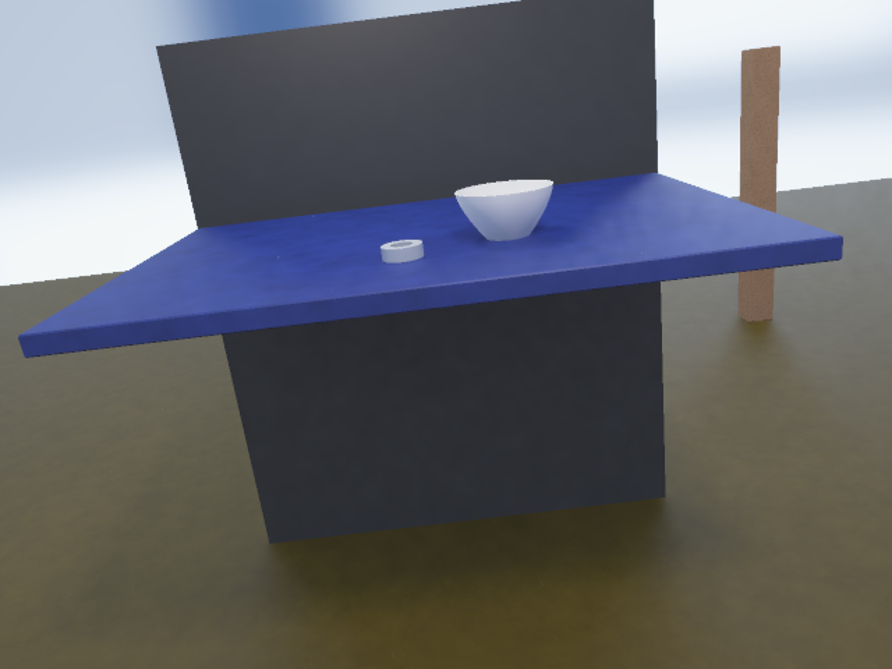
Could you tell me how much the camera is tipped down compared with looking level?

19°.

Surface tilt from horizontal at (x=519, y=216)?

60°.

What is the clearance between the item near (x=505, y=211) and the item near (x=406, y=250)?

8 centimeters.

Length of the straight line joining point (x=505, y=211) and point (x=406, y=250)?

15 centimeters.

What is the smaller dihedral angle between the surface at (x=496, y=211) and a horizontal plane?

65°.

